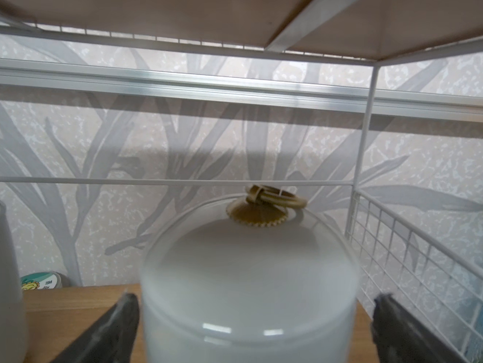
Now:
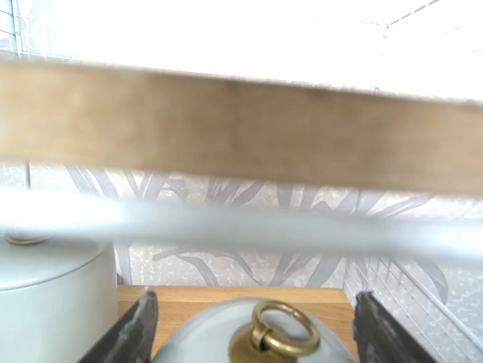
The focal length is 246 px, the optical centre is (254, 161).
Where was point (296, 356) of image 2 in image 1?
moved
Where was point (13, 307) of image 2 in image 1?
out of view
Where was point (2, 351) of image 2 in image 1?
out of view
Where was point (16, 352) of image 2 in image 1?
out of view
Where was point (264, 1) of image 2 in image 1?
out of view
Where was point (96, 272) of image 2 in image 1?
out of view
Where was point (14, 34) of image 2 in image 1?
out of view
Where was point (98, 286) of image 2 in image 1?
out of view
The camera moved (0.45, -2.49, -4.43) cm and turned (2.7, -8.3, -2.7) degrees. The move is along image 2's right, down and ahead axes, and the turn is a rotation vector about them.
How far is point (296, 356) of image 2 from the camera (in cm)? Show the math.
Same point in image 1: it moved, so can't triangulate
Depth by eye ≈ 7.0 cm
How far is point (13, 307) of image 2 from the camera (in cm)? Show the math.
Same point in image 1: out of view, so can't triangulate
Depth by eye ≈ 12.2 cm
